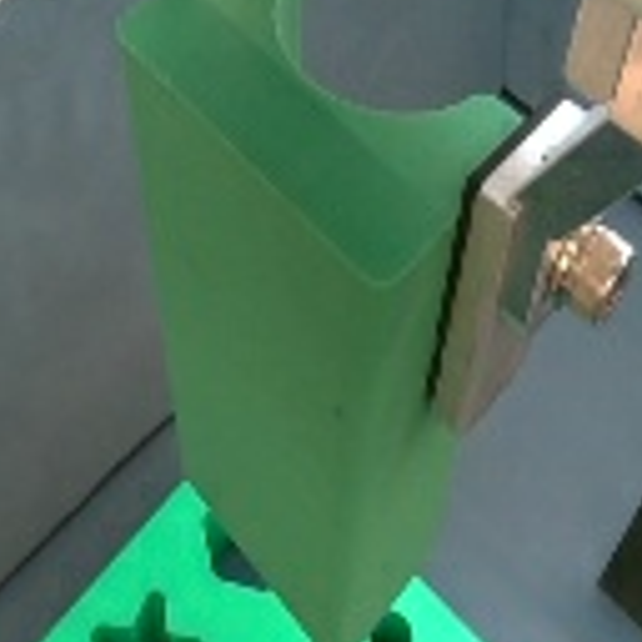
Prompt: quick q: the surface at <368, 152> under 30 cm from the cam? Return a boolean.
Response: True

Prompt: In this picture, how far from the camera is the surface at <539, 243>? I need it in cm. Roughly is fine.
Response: About 11 cm.

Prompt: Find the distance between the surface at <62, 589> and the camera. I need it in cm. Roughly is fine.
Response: About 44 cm.

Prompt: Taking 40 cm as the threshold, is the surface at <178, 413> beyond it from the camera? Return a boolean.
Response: False

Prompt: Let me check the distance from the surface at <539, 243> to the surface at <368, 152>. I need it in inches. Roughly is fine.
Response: About 1 in.

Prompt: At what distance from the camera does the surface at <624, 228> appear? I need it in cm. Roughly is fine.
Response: About 62 cm.

